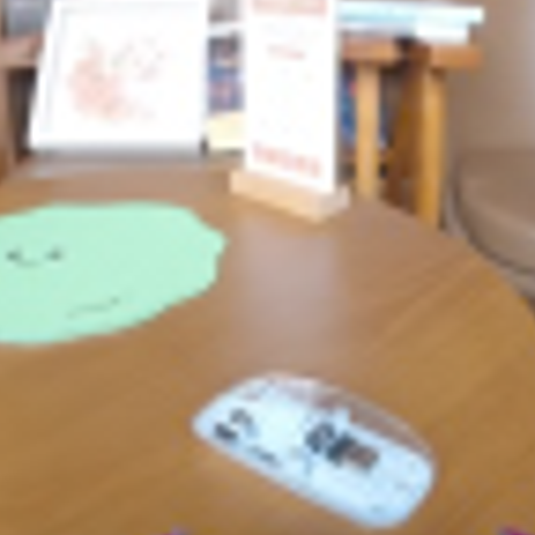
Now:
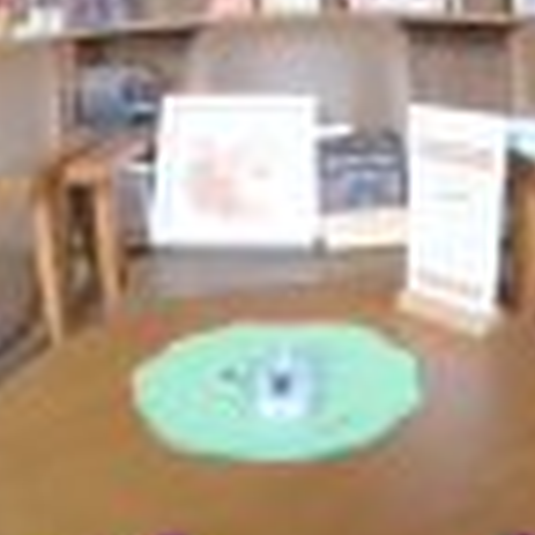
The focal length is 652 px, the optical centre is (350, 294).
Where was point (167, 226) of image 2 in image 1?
[46, 129]
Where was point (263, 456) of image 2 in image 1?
[7, 339]
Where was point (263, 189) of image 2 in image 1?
[150, 90]
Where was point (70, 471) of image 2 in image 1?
out of view
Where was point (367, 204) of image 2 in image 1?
hidden
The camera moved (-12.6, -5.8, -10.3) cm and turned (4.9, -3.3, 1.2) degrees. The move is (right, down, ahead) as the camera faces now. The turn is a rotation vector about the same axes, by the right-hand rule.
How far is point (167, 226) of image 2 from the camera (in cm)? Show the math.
In image 1: (46, 129)
Lens distortion: too large to triangulate
Depth by eye ~ 114.7 cm
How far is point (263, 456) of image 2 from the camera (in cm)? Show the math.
In image 1: (7, 339)
Lens distortion: too large to triangulate
Depth by eye ~ 47.6 cm
